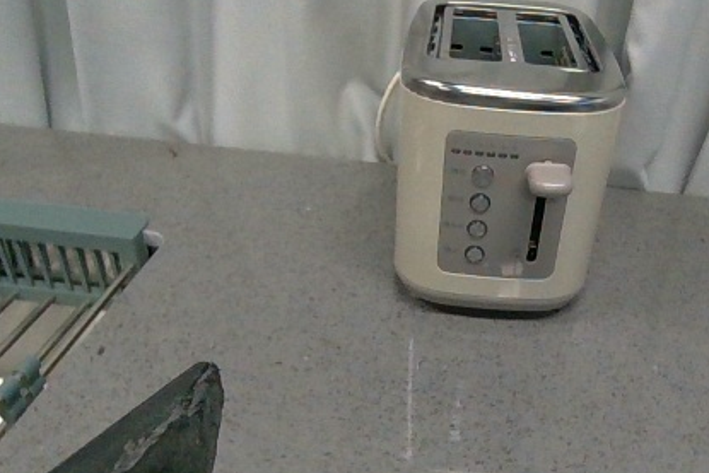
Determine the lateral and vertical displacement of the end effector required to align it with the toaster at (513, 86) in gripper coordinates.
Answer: 39mm right, 50mm down
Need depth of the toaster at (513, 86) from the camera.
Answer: 425mm
